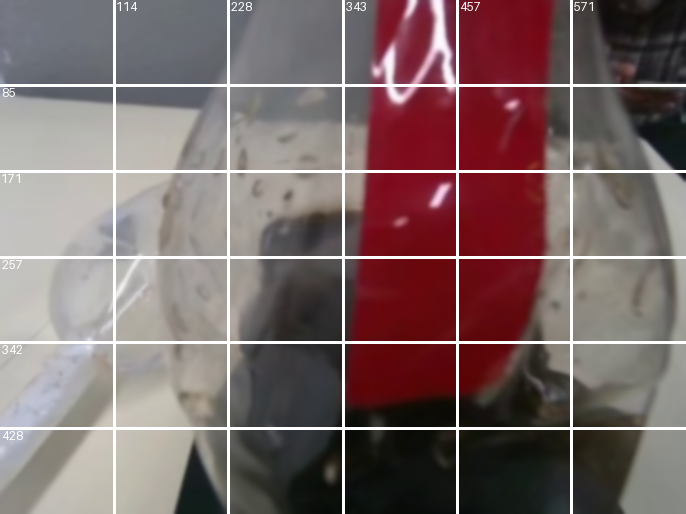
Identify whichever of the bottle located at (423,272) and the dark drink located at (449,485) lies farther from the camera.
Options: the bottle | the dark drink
the bottle
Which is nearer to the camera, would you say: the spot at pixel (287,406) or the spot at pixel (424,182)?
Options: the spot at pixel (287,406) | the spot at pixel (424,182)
the spot at pixel (287,406)
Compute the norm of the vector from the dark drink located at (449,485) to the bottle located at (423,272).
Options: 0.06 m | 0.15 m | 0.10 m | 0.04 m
0.04 m
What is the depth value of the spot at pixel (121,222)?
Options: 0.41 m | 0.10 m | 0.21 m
0.21 m
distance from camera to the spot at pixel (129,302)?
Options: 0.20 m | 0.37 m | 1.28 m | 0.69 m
0.20 m
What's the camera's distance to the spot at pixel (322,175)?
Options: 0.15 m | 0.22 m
0.15 m
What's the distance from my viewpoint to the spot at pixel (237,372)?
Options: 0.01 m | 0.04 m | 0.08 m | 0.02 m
0.08 m
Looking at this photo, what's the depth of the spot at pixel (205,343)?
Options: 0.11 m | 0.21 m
0.11 m
